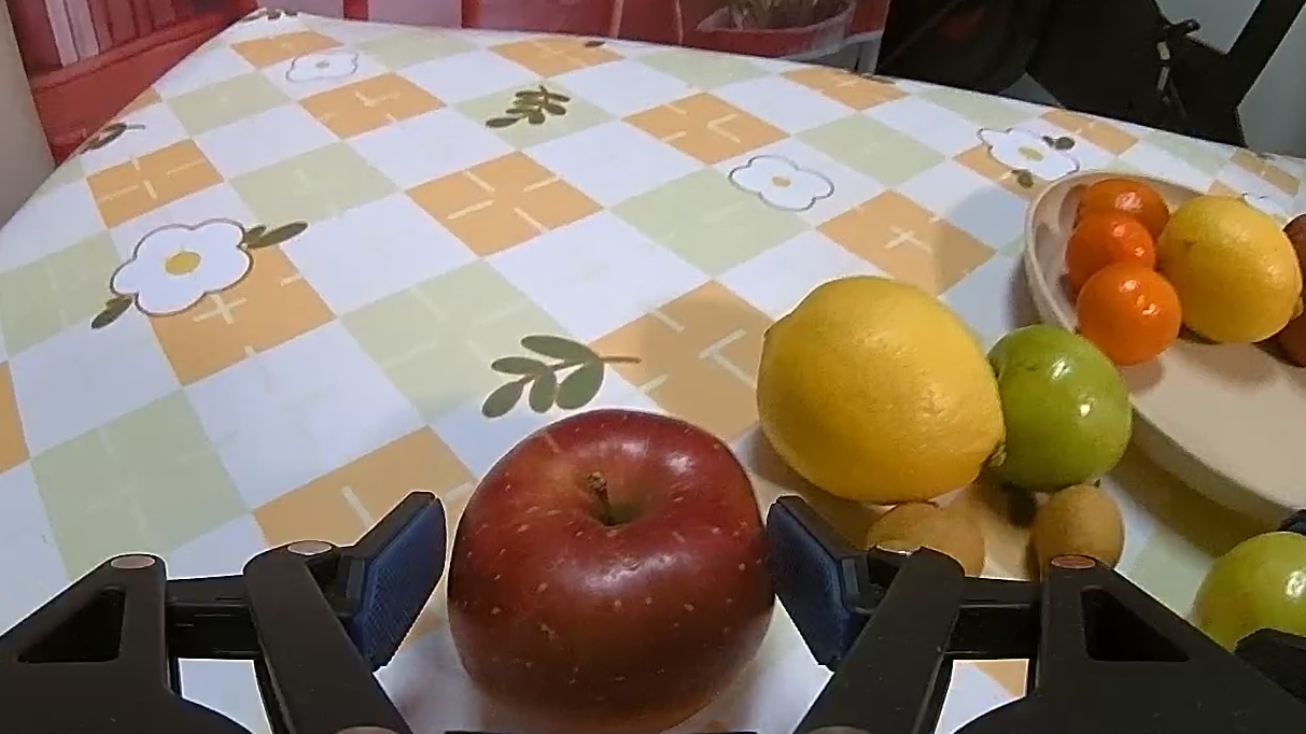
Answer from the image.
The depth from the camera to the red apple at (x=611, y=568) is 12 centimeters.
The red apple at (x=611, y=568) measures 5 centimeters across.
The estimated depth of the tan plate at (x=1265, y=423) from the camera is 22 centimeters.
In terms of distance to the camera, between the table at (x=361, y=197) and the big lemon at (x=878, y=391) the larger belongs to the table.
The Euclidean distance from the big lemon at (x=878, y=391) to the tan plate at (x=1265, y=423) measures 19 centimeters.
